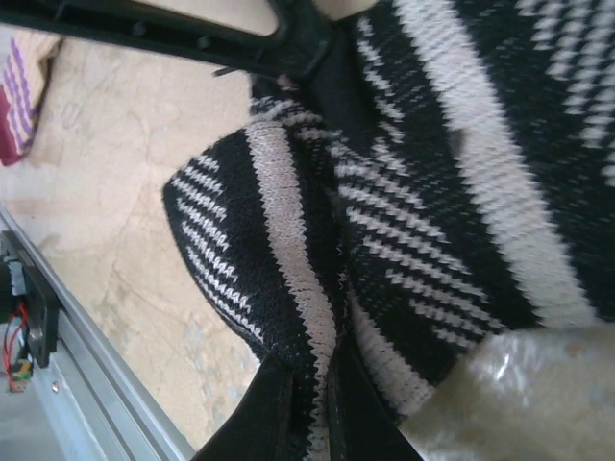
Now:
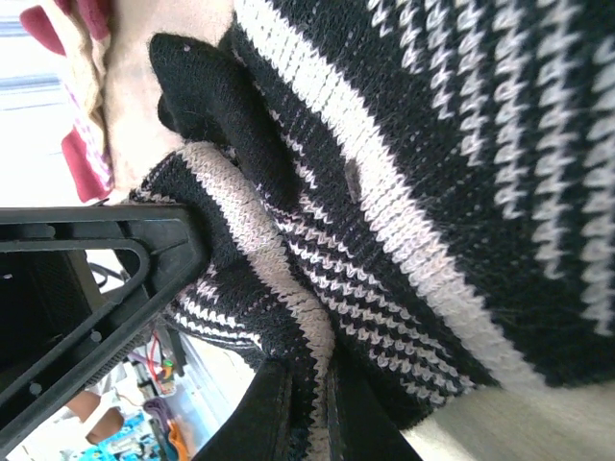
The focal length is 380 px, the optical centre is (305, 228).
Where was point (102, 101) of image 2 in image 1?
[56, 53]
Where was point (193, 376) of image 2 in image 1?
[60, 365]
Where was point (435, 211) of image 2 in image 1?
moved
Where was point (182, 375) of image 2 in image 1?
[45, 365]
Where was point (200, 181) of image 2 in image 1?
moved
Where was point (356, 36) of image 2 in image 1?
moved
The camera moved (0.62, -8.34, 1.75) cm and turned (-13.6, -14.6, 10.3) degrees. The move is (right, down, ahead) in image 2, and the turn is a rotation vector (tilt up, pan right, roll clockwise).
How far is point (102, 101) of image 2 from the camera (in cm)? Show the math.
Match in image 1: (56, 53)
Lens distortion: small
With the camera's turn undone = (56, 53) rotated by (13.6, 14.6, -10.3) degrees = (122, 5)
Parallax in y = 5 − 101 = -96 px
Pixels from centre = 5 − 228 = -223 px
Depth = (focal length × move down − pixels from centre × move ahead) ÷ parallax = (380 × (-8.34) − (-223) × 1.75) ÷ (-96) = (-3169.2 − (-390.25)) ÷ (-96) = -2778.95 ÷ (-96) = 28.9 cm
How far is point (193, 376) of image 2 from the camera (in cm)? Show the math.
Match in image 1: (60, 365)
Lens distortion: small
With the camera's turn undone = (60, 365) rotated by (13.6, 14.6, -10.3) degrees = (205, 287)
Parallax in y = 287 − 376 = -89 px
Pixels from centre = 287 − 228 = 59 px
Depth = (focal length × move down − pixels from centre × move ahead) ÷ parallax = (380 × (-8.34) − 59 × 1.75) ÷ (-89) = (-3169.2 − 103.25) ÷ (-89) = -3272.45 ÷ (-89) = 36.8 cm
